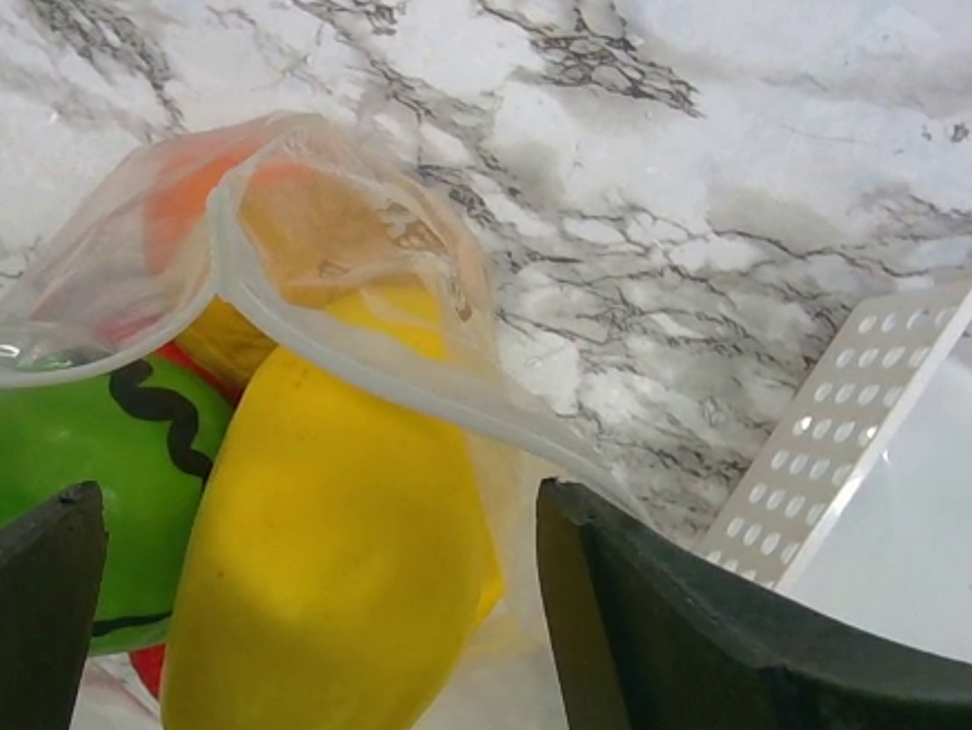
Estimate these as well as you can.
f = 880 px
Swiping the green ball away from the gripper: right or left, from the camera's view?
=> left
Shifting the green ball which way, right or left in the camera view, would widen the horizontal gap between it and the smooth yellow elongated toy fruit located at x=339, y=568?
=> left
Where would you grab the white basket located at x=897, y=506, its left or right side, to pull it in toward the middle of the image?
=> left
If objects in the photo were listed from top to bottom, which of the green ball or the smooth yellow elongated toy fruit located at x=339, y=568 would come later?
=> the smooth yellow elongated toy fruit
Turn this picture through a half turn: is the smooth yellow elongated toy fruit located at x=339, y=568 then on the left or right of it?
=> right
